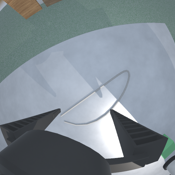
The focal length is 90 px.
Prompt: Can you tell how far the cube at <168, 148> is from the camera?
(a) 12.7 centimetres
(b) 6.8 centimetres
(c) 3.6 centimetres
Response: a

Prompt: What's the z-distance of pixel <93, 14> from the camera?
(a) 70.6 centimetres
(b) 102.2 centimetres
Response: b

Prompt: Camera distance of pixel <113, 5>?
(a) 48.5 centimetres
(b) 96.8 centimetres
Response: b

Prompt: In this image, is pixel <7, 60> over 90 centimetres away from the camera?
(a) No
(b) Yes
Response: b

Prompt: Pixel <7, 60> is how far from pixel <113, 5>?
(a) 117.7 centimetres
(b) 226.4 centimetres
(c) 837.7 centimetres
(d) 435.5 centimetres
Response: b

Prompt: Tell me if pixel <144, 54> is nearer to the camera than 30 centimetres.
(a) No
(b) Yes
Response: b

